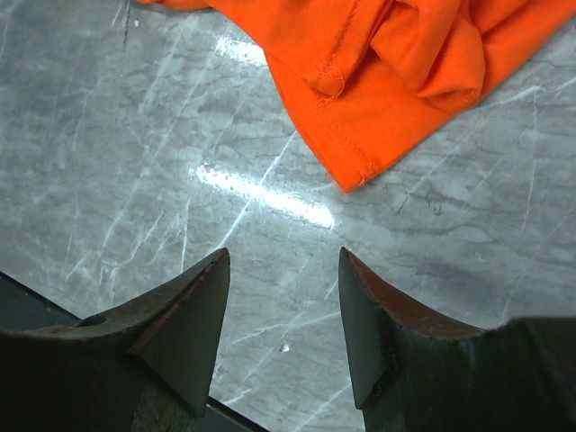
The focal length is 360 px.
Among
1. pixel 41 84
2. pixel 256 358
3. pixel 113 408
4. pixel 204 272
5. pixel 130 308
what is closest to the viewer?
pixel 113 408

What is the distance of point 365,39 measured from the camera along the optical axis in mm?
169

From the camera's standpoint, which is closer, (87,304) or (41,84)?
(41,84)

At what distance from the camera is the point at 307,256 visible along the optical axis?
22.3 centimetres

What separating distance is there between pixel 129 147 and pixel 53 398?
0.244 m

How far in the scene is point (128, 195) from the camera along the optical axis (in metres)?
0.271

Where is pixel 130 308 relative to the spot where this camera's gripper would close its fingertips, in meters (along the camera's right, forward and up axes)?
(-0.035, -0.064, -0.004)

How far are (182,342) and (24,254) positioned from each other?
0.337m

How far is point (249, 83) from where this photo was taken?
21.7 cm

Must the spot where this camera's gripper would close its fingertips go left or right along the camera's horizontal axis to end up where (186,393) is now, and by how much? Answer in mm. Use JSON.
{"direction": "left", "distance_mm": 23}

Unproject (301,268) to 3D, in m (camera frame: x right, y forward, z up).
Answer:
(0.004, 0.226, -0.034)

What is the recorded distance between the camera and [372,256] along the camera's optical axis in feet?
0.679

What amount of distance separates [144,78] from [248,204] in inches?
4.62

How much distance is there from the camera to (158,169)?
0.255 metres

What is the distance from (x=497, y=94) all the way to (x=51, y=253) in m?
0.365

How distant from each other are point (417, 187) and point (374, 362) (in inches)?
5.20

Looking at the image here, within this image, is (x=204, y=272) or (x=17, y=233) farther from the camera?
(x=17, y=233)

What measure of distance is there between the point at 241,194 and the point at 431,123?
0.401 ft

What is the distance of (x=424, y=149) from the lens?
18.7 cm

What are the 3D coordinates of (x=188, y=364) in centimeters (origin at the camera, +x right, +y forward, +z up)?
(-2.8, 9.4, -4.0)

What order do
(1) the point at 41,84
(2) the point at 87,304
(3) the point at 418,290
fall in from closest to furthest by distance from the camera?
1. (3) the point at 418,290
2. (1) the point at 41,84
3. (2) the point at 87,304

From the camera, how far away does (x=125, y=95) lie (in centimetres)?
25.5

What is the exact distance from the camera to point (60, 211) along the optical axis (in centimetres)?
30.3

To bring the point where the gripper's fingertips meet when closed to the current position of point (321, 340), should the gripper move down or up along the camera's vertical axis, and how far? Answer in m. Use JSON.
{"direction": "down", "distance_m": 0.064}

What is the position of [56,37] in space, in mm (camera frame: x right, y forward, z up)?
(-185, 271, 137)

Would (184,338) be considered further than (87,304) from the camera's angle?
No

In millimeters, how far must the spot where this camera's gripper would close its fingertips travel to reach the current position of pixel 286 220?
76
